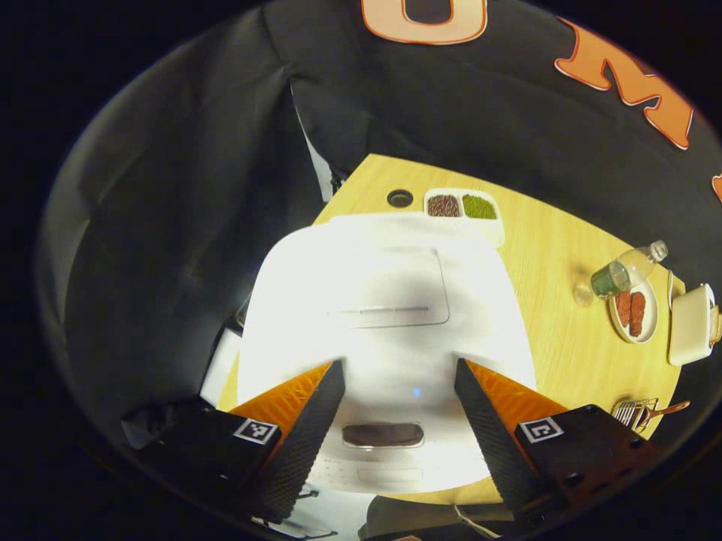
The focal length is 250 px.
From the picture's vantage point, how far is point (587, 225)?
38.2 centimetres

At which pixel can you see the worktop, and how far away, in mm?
(562, 330), 297 mm

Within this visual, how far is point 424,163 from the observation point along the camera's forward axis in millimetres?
636

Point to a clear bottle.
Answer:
[620,273]

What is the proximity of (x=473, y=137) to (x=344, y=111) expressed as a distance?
1.436ft

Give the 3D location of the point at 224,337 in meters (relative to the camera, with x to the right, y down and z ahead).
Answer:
(-0.543, 0.288, 0.799)

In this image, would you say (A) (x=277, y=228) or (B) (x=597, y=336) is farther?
(A) (x=277, y=228)

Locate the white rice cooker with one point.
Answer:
[386, 330]

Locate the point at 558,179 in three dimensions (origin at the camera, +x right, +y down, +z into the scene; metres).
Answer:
(0.460, -0.257, 0.392)

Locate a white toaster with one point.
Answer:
(692,324)

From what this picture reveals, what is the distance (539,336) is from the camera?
304 mm

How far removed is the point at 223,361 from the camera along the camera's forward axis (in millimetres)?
759

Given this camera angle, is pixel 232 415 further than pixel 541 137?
No

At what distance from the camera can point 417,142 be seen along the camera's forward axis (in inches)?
22.94

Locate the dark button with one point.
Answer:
(383, 435)

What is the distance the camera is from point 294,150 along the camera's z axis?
2.540ft

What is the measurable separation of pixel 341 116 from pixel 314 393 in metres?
0.852

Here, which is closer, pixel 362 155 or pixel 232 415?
pixel 232 415

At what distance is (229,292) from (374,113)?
837 millimetres

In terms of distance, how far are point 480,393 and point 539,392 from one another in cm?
30.1

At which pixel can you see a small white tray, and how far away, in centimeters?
[462, 206], 45.3 centimeters

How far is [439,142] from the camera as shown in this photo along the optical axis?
1.758 ft

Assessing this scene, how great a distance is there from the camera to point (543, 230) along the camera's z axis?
0.398 m
